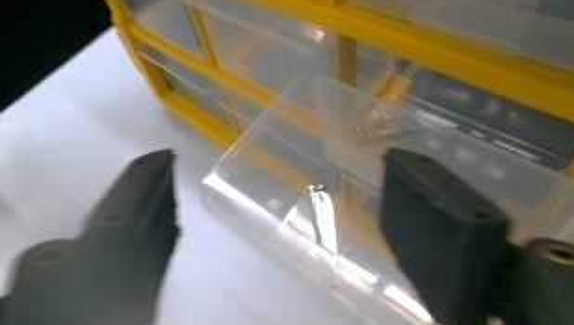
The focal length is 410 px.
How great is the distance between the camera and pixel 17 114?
50.3cm

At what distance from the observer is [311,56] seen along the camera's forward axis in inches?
8.16

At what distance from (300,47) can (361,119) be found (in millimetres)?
52

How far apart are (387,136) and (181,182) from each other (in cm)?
26.7

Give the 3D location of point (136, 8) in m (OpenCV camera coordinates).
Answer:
(-0.130, -0.133, 0.334)

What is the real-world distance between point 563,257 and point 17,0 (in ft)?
3.291

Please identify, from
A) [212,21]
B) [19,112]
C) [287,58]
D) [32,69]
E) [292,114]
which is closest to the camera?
[292,114]

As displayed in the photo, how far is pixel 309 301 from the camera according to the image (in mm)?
321

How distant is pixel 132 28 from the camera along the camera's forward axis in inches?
14.42

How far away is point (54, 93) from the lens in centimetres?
51.3

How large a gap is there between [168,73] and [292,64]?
0.740 feet

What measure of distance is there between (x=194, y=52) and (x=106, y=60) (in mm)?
287

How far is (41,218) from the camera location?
40.3cm

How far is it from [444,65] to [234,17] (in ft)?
0.395

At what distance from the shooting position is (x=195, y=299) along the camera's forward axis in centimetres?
33.4

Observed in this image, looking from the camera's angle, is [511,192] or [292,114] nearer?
[511,192]

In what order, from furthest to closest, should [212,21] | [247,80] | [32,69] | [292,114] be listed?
[32,69] → [247,80] → [212,21] → [292,114]

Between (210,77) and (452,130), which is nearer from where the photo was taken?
(452,130)

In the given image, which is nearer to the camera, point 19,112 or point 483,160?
point 483,160

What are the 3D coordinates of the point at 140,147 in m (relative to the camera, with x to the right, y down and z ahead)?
(-0.164, -0.017, 0.437)

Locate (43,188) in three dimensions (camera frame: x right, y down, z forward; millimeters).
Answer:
(-272, 29, 425)

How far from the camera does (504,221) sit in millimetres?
72

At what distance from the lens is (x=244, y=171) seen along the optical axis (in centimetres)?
17.5
